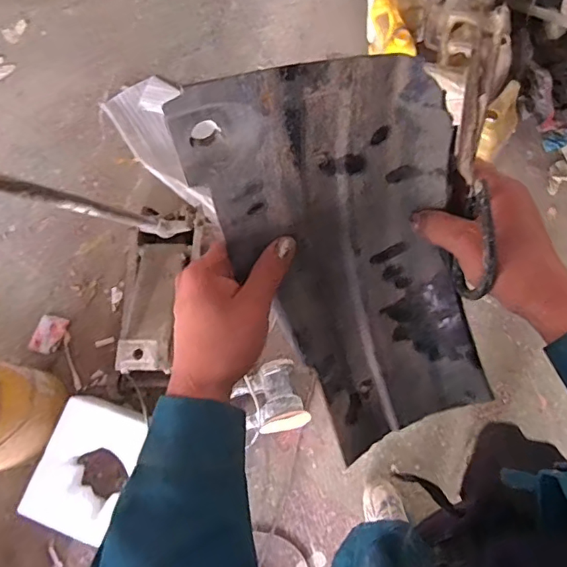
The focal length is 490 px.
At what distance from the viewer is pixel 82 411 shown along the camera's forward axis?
1449 millimetres

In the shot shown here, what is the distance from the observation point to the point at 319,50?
179.1 centimetres

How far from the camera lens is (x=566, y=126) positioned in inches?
60.24

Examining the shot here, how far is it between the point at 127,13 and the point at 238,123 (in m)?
1.98

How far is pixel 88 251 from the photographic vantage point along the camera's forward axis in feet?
5.68

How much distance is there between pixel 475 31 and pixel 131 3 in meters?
1.36

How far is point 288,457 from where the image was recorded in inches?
57.45

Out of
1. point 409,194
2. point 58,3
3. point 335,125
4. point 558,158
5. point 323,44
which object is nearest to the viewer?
point 335,125

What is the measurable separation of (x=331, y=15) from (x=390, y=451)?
160.5 cm

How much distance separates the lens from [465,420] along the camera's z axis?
1399 mm

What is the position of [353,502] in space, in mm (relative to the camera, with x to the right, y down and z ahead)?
(200, 593, 1400)

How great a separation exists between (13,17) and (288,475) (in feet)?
6.75

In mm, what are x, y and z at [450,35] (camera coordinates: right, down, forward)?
(537, -793, 1467)

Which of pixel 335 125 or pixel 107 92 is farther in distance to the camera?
pixel 107 92

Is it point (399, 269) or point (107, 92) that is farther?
point (107, 92)

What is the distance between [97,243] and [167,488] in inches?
59.26

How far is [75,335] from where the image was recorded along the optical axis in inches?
64.42

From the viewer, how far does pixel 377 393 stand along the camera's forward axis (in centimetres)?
50.8

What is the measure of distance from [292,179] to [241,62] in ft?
5.37

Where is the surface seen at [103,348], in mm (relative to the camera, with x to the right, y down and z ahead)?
(-552, 195, 1647)

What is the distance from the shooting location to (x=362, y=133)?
365mm

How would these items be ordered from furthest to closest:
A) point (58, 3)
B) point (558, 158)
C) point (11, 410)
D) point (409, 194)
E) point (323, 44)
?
point (58, 3)
point (323, 44)
point (558, 158)
point (11, 410)
point (409, 194)

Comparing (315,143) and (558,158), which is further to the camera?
(558,158)
